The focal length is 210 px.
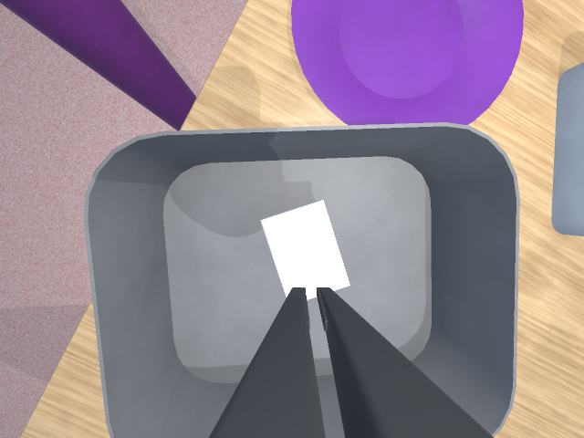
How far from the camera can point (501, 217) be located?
0.13 meters

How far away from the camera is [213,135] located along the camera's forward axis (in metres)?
0.12

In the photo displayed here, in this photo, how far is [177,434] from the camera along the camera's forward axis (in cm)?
14.7

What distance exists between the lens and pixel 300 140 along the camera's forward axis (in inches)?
5.15

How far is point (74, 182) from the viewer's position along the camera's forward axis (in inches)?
35.69

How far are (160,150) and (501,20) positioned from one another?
294 mm

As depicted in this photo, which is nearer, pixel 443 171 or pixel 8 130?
pixel 443 171

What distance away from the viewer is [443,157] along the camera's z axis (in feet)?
0.51

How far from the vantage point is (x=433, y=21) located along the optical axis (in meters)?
0.18

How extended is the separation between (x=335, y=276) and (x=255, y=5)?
237mm

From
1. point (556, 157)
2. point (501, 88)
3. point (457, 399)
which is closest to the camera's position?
point (457, 399)

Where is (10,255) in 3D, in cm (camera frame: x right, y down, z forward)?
(-123.6, 15.8, 91.2)

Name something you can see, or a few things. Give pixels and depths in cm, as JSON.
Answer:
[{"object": "plate", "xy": [407, 57], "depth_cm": 18.4}, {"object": "bin", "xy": [224, 286], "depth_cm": 19.0}, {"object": "block", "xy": [305, 249], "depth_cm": 15.4}]

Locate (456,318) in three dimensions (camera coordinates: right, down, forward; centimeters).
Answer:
(13.5, 8.2, 17.1)

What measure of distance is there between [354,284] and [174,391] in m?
0.18

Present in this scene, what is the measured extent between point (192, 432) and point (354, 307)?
0.16m

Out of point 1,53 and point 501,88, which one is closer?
point 501,88

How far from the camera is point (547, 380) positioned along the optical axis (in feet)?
0.70
